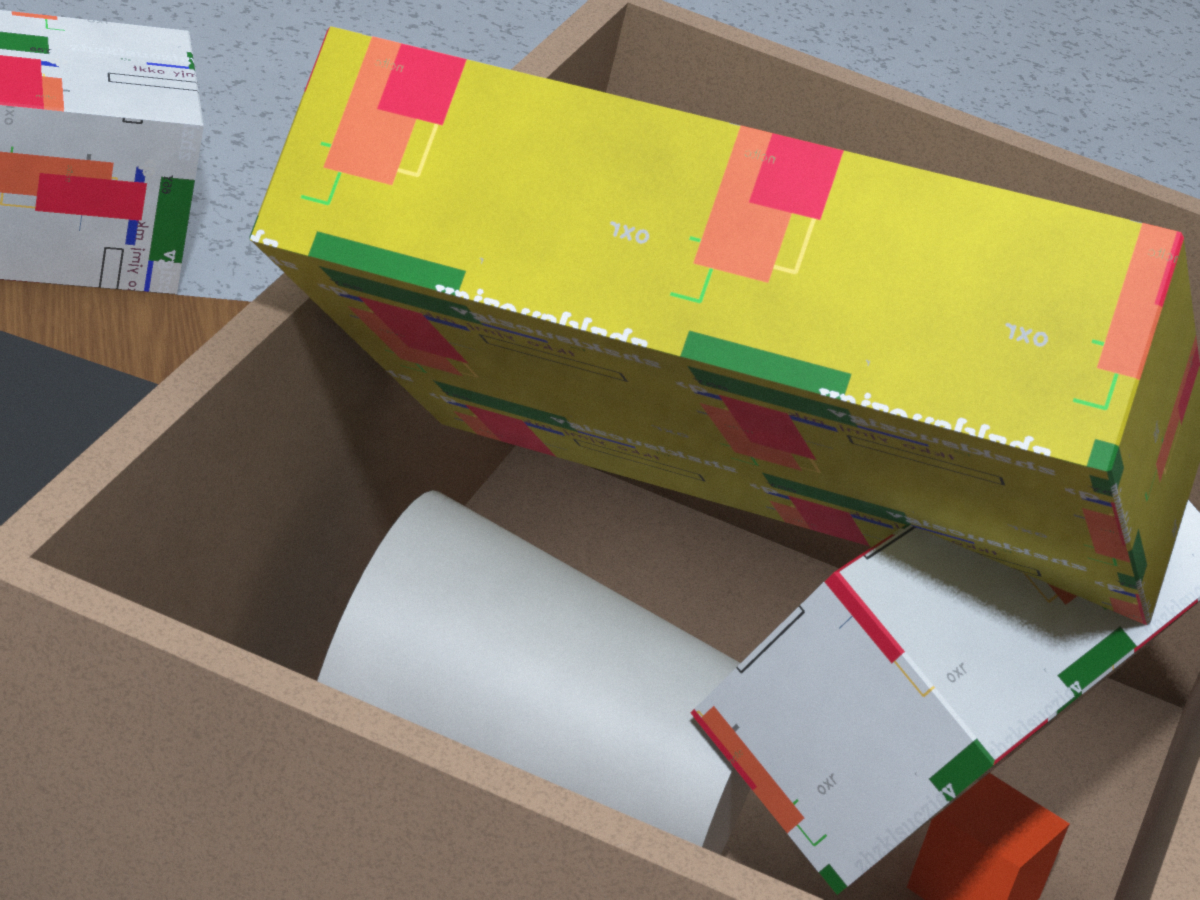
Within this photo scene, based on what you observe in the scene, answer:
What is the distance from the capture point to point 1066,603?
738 mm

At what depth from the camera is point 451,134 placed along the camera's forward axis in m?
0.659

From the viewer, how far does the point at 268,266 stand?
105.4 centimetres

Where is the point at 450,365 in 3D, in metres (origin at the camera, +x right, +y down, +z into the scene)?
(-0.038, -0.021, 0.726)

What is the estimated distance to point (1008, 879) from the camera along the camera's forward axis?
2.667 ft

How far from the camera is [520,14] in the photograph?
4.192 ft

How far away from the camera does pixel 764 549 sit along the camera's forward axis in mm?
965

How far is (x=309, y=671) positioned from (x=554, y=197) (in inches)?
9.56

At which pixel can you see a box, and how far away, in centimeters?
(750, 313), 63.1 centimeters

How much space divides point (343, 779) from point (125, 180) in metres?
0.449

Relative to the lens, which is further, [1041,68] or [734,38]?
[1041,68]

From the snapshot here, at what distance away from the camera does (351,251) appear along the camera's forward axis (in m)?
0.657

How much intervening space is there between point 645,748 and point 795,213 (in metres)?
0.181

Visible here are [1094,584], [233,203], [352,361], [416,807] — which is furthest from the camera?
[233,203]

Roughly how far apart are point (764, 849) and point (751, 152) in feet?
0.881

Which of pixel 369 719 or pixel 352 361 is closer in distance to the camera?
pixel 369 719

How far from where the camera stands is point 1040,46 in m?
1.374

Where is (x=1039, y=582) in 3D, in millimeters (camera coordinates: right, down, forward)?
(113, 34, 738)
